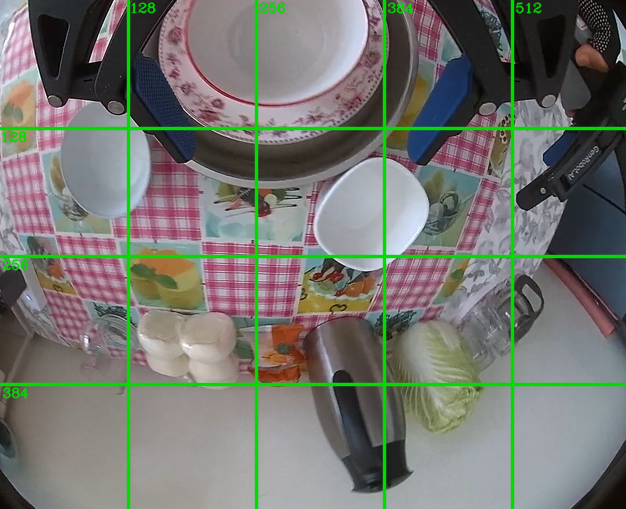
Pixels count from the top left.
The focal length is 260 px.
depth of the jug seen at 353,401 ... 24.4 cm
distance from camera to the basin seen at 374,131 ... 18.6 cm
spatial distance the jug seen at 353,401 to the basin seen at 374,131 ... 26.7 cm
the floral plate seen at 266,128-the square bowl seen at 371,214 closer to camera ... The floral plate
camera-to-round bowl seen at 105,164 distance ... 18.1 cm
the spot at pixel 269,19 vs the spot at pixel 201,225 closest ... The spot at pixel 269,19
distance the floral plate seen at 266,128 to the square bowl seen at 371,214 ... 16.5 cm
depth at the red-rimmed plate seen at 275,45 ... 15.8 cm
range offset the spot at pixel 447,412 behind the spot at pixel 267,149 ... 10.2 cm
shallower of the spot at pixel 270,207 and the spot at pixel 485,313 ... The spot at pixel 270,207
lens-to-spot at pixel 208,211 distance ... 26.1 cm
